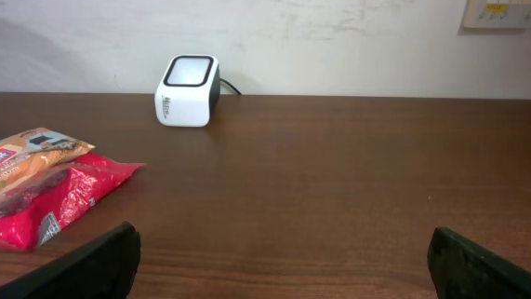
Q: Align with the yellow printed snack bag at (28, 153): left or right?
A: left
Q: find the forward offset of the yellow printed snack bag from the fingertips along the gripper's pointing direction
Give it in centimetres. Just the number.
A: 24.2
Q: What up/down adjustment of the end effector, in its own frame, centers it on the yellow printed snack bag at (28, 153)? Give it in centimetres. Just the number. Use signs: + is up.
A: -10.4
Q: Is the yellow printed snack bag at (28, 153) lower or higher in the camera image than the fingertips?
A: higher
